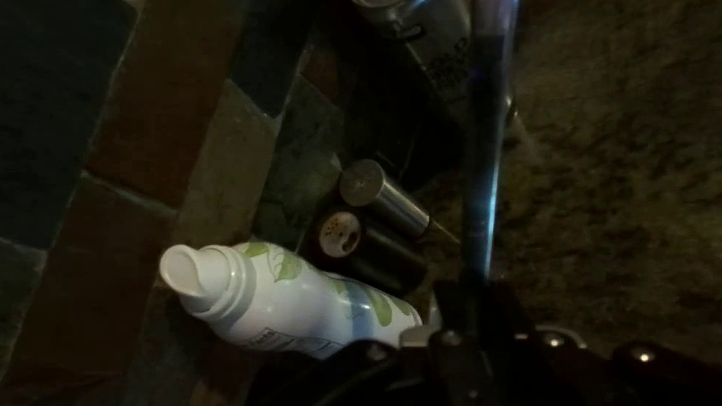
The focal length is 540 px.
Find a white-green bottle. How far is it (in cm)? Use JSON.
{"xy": [276, 306], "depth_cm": 24.1}
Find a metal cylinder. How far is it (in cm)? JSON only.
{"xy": [371, 191], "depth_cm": 33.7}
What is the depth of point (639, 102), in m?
0.355
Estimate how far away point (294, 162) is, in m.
0.311
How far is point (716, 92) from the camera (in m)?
0.336
